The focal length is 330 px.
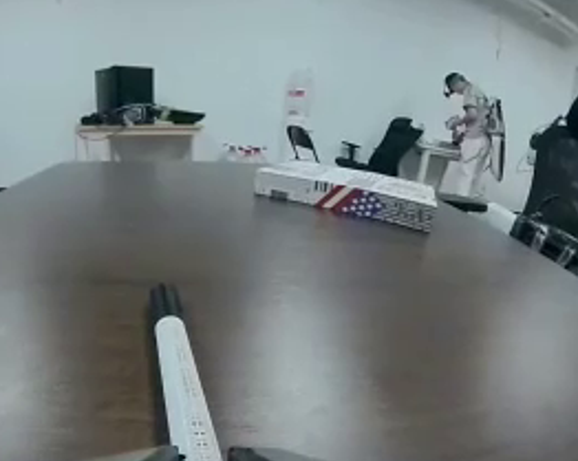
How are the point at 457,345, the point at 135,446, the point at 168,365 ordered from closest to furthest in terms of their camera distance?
the point at 135,446, the point at 168,365, the point at 457,345

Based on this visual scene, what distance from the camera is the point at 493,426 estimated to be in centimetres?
15.2

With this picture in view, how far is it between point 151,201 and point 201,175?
20.2cm

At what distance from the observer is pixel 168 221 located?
0.364 meters

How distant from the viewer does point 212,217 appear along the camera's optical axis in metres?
0.396

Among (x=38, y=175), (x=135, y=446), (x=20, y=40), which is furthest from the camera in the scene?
(x=20, y=40)

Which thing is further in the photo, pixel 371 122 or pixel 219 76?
pixel 371 122

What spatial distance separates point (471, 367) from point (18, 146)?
411.9 centimetres

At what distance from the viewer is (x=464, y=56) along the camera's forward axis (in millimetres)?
3935

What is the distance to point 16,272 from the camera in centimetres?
21.1

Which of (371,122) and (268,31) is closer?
(268,31)

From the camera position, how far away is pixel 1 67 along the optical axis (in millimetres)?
2564

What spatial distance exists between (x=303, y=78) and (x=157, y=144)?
5.499 ft

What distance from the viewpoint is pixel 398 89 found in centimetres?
384.5

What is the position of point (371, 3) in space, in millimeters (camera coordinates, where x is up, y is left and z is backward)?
(2486, -991, -3478)

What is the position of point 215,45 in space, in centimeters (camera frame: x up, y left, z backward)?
(190.7, 66.6, -319.6)

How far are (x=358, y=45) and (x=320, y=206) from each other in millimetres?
3750

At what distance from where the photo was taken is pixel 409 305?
26.0 cm

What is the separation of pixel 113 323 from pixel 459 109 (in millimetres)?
4680

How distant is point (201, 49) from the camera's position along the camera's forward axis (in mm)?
3169

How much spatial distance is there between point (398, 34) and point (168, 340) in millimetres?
4389

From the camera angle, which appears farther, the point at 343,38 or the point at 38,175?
the point at 343,38

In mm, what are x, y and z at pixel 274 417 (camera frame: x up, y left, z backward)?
(-85, 3, -137)
